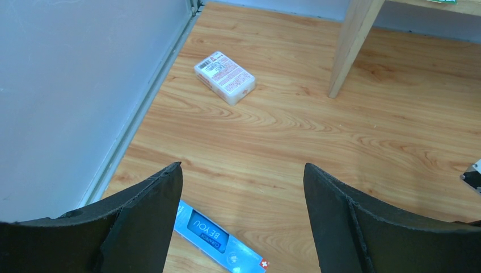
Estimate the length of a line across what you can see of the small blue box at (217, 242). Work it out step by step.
Actual size: about 3.9 cm
Edge pixels: (208, 255), (226, 231)
Apparent size = sqrt((226 - 208)^2 + (255 - 231)^2) = 30 px
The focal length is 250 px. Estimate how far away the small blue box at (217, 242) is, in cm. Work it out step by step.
Depth = focal length * actual size / apparent size = 250 * 3.9 / 30 = 32.5 cm
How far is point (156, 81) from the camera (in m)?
0.563
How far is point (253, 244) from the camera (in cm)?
35.0
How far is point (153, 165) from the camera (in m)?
0.410
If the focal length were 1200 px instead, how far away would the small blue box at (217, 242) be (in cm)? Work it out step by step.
Depth = focal length * actual size / apparent size = 1200 * 3.9 / 30 = 156.0 cm
